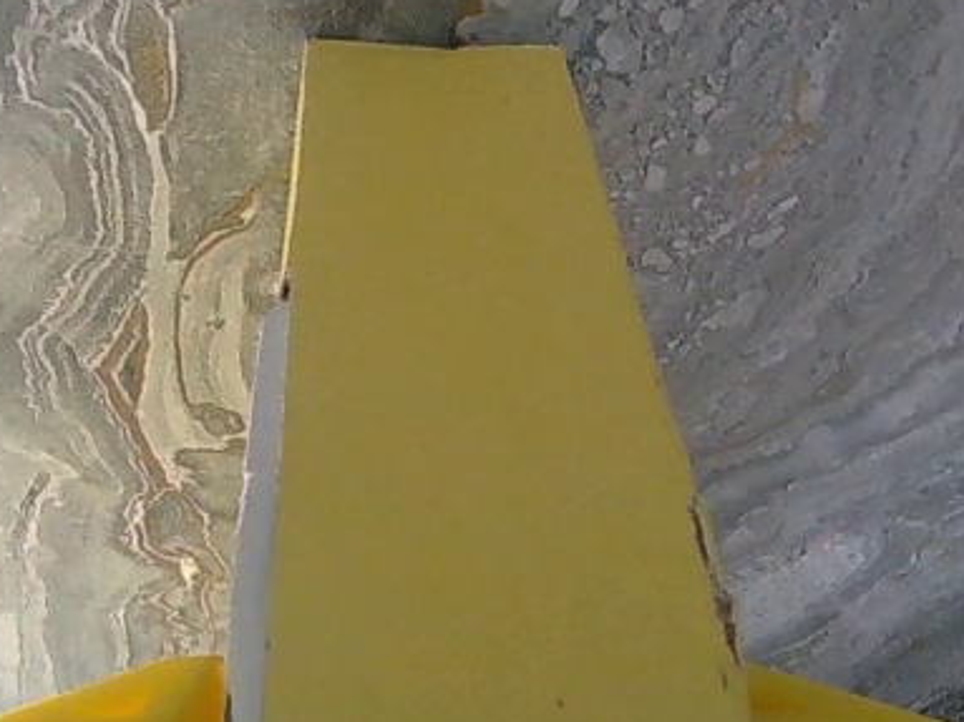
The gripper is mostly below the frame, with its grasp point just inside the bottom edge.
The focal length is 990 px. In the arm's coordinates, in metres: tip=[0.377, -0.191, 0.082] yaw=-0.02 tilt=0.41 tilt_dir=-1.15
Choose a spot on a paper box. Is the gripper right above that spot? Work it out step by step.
Paper box: at (482, 484)
Where the gripper would land: (341, 240)
Error right in the image ≈ 0.004 m
Error up in the image ≈ 0.032 m (measured parallel to the ground, though from here the point appears below the landing spot)
Image right, in the arm's axes = (cos(yaw), sin(yaw)) = (cos(-0.02), sin(-0.02)) = (1.000, -0.020)
Image up, in the arm's axes = (-sin(yaw), cos(yaw)) = (0.020, 1.000)
Move = error right × image right + error up × image up = 0.004 × (1.000, -0.020) + 0.032 × (0.020, 1.000) = (0.005, 0.032) m
Target = tip + move = (0.377, -0.191) + (0.005, 0.032) = (0.382, -0.159) m
Length of the move = √(0.005² + 0.032²) = 0.032 m
Lined up (within 0.02 m)? 0.032 ≥ 0.02, so no
